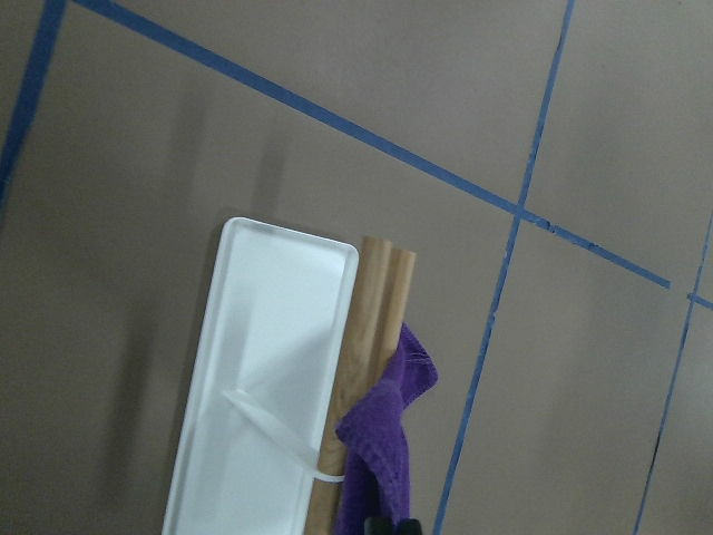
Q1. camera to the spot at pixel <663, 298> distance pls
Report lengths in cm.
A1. Approximately 68.8 centimeters

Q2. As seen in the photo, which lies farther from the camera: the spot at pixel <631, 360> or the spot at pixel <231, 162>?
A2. The spot at pixel <631, 360>

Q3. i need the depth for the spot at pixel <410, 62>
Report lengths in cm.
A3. Approximately 41.8 centimeters

